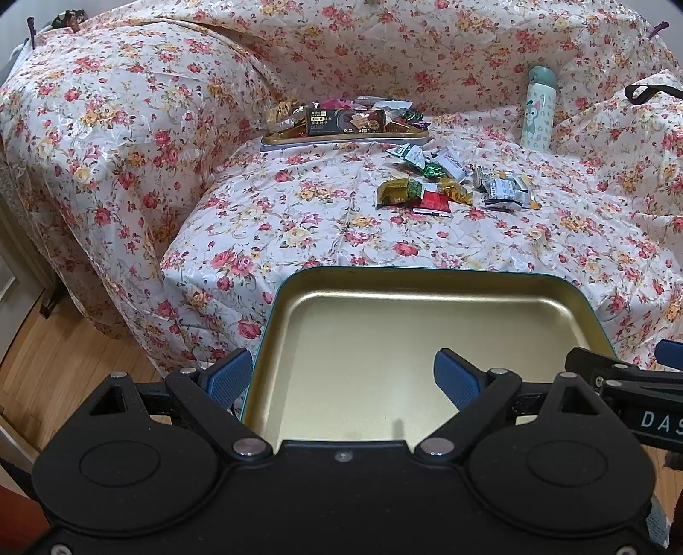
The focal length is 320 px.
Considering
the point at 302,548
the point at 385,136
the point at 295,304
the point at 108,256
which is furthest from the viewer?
the point at 385,136

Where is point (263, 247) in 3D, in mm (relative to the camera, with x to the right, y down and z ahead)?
(-93, -35, 352)

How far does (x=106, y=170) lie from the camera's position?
0.29 metres

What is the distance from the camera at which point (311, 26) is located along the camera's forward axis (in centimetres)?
47.1

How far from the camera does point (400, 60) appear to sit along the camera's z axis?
52.8 cm

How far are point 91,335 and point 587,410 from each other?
1.44m

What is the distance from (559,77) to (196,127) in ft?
2.35

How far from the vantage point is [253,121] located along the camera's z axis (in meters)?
0.57

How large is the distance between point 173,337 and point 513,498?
1.526 feet

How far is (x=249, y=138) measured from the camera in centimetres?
59.1

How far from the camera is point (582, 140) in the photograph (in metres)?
0.47

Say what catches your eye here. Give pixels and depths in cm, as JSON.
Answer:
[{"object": "pale green bottle", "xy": [539, 111], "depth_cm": 48.5}, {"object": "whole sofa", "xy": [278, 222], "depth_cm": 38.6}, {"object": "empty gold tray", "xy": [427, 273], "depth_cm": 29.8}]

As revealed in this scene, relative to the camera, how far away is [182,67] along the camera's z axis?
0.40 metres

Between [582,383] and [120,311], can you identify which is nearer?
[582,383]

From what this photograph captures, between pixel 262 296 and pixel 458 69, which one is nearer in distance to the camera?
pixel 262 296

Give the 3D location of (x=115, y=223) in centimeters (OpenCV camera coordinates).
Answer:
(-28.5, -6.8, 31.7)

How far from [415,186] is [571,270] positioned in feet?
0.72

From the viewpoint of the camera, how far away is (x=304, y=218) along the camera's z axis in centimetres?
38.7
